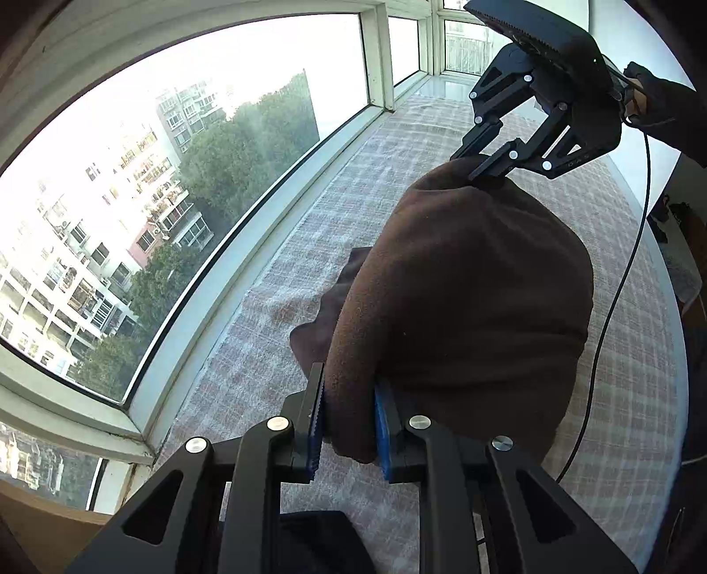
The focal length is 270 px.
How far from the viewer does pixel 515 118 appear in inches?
21.62

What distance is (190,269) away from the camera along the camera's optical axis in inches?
12.27

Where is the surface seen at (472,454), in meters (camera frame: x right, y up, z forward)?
(0.034, -0.044, 0.061)

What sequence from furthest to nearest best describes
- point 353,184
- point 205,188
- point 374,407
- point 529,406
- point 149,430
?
point 353,184, point 205,188, point 149,430, point 529,406, point 374,407

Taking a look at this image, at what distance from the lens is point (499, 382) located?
132 millimetres

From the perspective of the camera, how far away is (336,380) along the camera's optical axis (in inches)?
3.72

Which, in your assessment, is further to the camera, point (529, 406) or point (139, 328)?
point (139, 328)

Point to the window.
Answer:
(176, 176)

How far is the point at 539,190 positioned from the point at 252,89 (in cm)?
49.8

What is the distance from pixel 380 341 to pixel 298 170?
1.341 ft

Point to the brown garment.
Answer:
(463, 282)

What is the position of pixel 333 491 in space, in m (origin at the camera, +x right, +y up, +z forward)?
(-0.015, -0.166, 0.186)

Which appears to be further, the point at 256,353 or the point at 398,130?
the point at 398,130

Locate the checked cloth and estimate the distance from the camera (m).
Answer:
(362,176), 0.405 m

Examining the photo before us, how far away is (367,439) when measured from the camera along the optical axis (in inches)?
3.58

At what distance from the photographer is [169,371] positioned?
253 mm

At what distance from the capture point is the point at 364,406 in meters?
0.09

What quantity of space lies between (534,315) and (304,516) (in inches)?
8.70

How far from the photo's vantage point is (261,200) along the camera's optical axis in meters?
0.37

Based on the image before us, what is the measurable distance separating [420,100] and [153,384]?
890 millimetres
